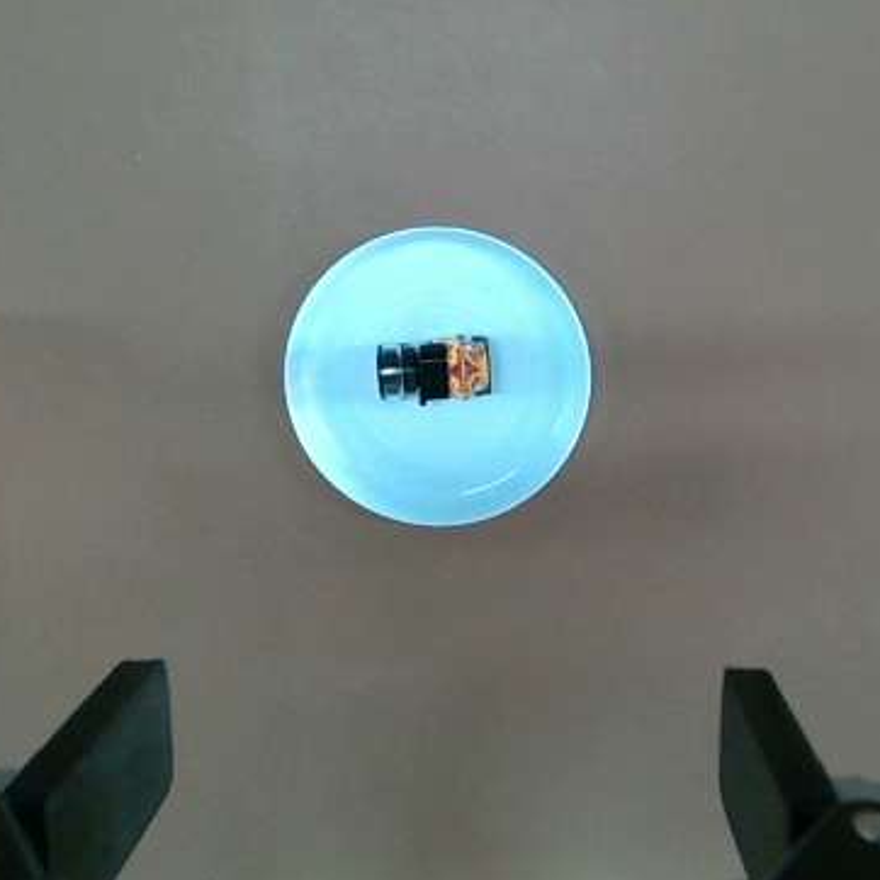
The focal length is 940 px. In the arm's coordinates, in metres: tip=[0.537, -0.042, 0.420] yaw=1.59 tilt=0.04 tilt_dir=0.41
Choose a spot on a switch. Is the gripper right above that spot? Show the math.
Switch: at (438, 370)
Going straight down, the gripper lands at: (482, 350)
Error right in the image: about -0.025 m
Error up in the image: about -0.011 m
Image right, in the arm's axes = (cos(yaw), sin(yaw)) = (cos(1.59), sin(1.59)) = (-0.019, 1.000)
Image up, in the arm's axes = (-sin(yaw), cos(yaw)) = (-1.000, -0.019)
Move = error right * image right + error up * image up = -0.025 * (-0.019, 1.000) + (-0.011) * (-1.000, -0.019) = (0.011, -0.025) m
Goal = tip + move = (0.537, -0.042) + (0.011, -0.025) = (0.548, -0.067) m
Length of the move = sqrt(0.011^2 + (-0.025)^2) = 0.027 m
Lined up (within 0.02 m)? 0.027 >= 0.02, so no
